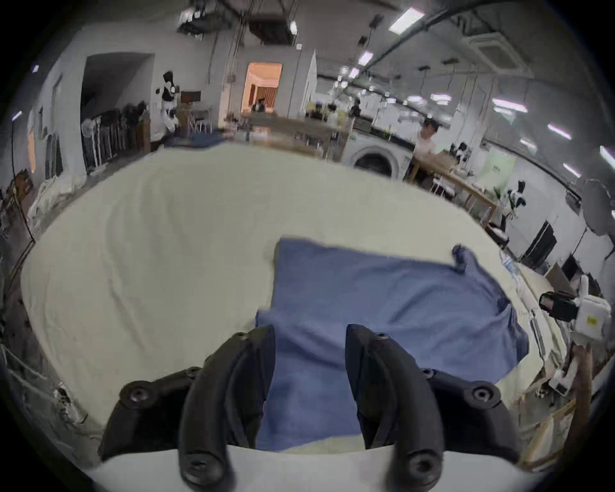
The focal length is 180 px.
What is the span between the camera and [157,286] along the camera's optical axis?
0.197 metres

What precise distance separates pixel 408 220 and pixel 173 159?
918mm

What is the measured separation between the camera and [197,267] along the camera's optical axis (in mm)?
241

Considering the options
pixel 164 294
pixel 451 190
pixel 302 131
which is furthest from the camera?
pixel 451 190

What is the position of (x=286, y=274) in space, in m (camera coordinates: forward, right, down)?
(0.273, -0.032, 0.042)

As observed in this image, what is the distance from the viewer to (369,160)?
1.360m

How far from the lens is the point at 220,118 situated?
4.253m

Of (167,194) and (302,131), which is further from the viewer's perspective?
(302,131)

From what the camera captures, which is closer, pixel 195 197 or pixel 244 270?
pixel 244 270

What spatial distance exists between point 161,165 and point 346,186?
2.347ft

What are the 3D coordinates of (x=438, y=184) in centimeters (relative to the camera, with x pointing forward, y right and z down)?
(267.6, 239.8, -113.3)

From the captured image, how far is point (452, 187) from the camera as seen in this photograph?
3435 millimetres

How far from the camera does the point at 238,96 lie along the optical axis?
431.2 centimetres

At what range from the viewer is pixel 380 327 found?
232 mm

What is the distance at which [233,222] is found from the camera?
33.9cm

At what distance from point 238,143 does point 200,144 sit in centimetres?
26.7

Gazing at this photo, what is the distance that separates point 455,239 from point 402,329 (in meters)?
0.568

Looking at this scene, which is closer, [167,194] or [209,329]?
[209,329]

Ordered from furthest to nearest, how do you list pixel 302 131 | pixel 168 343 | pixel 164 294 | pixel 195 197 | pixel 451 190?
pixel 451 190 → pixel 302 131 → pixel 195 197 → pixel 164 294 → pixel 168 343

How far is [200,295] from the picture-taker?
0.693ft

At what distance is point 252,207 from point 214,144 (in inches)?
26.43

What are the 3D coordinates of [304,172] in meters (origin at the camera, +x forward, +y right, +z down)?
(0.679, -0.014, -0.293)

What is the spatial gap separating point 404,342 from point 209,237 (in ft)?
1.180
